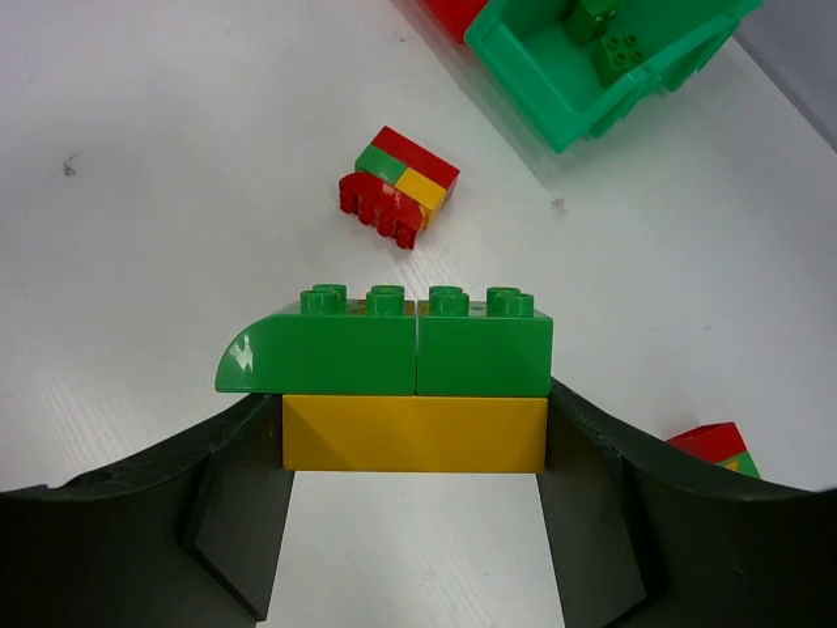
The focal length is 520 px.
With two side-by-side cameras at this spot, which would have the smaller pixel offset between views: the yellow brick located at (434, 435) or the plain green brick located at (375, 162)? the plain green brick
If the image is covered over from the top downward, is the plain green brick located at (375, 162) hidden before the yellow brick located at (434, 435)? yes
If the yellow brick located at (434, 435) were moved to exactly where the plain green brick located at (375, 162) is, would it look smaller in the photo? yes
